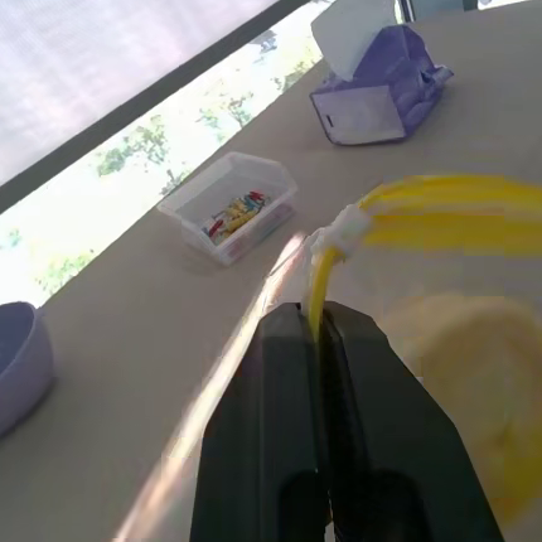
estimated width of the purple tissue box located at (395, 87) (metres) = 0.079
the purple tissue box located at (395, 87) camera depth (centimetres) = 44.8
